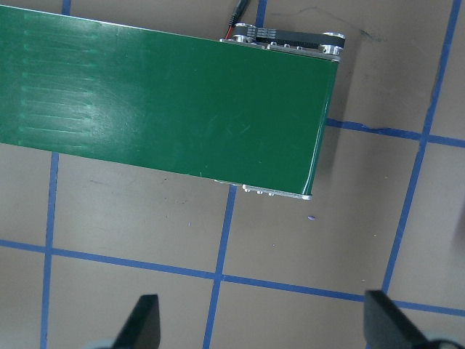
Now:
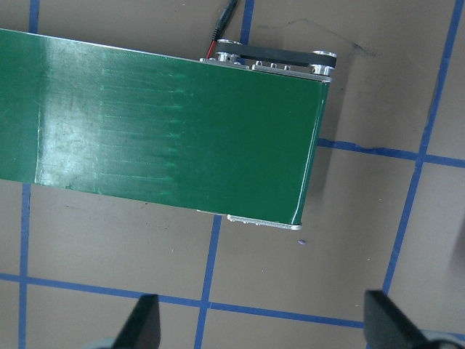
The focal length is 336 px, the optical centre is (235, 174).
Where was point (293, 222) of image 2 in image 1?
[304, 192]
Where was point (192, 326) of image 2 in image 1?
[206, 298]
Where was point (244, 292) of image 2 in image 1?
[256, 266]
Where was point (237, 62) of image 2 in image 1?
[254, 43]
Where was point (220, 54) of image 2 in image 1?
[237, 36]
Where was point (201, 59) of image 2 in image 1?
[221, 40]
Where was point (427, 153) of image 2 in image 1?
[430, 133]
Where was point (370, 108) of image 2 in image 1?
[376, 90]
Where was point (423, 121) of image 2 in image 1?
[426, 102]
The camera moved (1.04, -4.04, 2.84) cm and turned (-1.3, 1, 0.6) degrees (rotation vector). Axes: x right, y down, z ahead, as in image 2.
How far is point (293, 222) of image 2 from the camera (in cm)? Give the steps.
Same point in image 1: (304, 192)
Lens distortion: small
Without the rotation = (304, 192) rotated by (1.3, -1, -0.6) degrees = (298, 184)
Shift in y = 184 - 222 = -38 px
Pixels from centre = 184 - 174 = 10 px
Depth = (focal length × move down - pixels from centre × move ahead) / shift = (336 × (-4.04) - 10 × 2.84) / (-38) = (-1357.44 - 28.4) / (-38) = -1385.84 / (-38) = 36.5 cm
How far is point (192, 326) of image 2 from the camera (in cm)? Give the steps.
Same point in image 1: (206, 298)
Lens distortion: small
Without the rotation = (206, 298) rotated by (1.3, -1, -0.6) degrees = (202, 290)
Shift in y = 290 - 326 = -36 px
Pixels from centre = 290 - 174 = 116 px
Depth = (focal length × move down - pixels from centre × move ahead) / shift = (336 × (-4.04) - 116 × 2.84) / (-36) = (-1357.44 - 329.44) / (-36) = -1686.88 / (-36) = 46.9 cm
